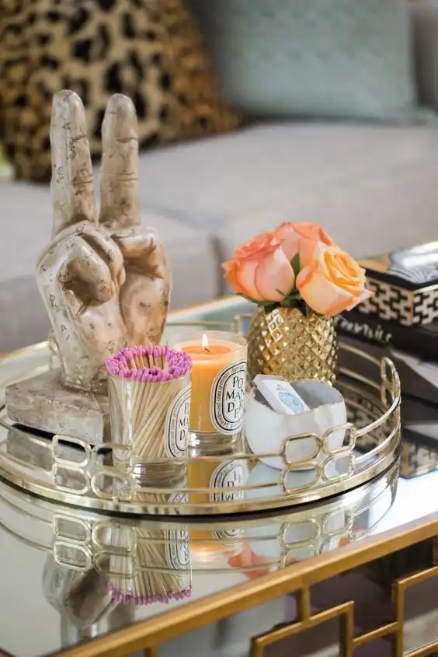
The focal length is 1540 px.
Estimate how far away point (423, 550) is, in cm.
157.9
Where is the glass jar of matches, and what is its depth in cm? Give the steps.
Position in the image: (150, 413)
Opposite edges: (147, 346), (153, 486)
Apparent size = √((153 - 147)² + (486 - 346)²) = 140 px
Real size ≈ 11.6 cm
Depth = focal length · real size / apparent size = 1540 · 11.6 / 140 = 127.6 cm
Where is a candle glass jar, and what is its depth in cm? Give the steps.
Position in the image: (215, 386)
Opposite edges: (213, 330), (218, 452)
Apparent size = √((218 - 213)² + (452 - 330)²) = 122 px
Real size ≈ 10.6 cm
Depth = focal length · real size / apparent size = 1540 · 10.6 / 122 = 133.8 cm
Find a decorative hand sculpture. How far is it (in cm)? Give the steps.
Position in the image: (102, 249)
Opposite edges: (74, 93), (102, 385)
Apparent size = √((102 - 74)² + (385 - 93)²) = 293 px
Real size ≈ 25.9 cm
Depth = focal length · real size / apparent size = 1540 · 25.9 / 293 = 136.1 cm
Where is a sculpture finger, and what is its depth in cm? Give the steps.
Position in the image: (71, 163)
Opposite edges: (67, 92), (72, 224)
Apparent size = √((72 - 67)² + (224 - 92)²) = 132 px
Real size ≈ 11.4 cm
Depth = focal length · real size / apparent size = 1540 · 11.4 / 132 = 133.0 cm
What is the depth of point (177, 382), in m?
1.260
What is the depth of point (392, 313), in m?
1.600
